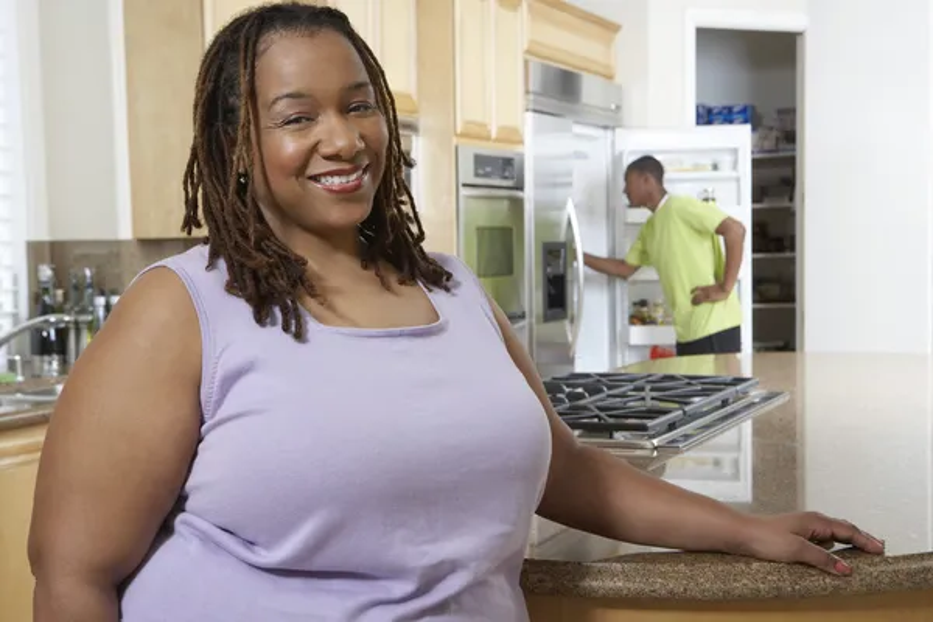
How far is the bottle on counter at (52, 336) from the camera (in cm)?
336.7
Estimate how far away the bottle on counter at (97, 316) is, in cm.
332.8
